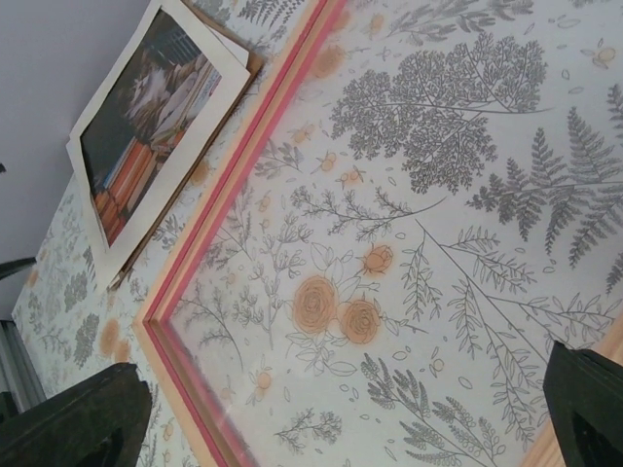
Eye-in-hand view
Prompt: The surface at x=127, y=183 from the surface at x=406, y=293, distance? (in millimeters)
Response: They're about 429 mm apart.

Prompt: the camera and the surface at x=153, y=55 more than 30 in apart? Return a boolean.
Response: False

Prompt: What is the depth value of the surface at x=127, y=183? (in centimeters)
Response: It's roughly 54.2 cm from the lens.

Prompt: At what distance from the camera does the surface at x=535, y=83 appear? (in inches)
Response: It's about 8.8 in away.

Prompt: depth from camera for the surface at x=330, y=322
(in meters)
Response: 0.269 m, roughly.

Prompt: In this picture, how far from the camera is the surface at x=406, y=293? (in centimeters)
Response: I'd say 23.9 cm.

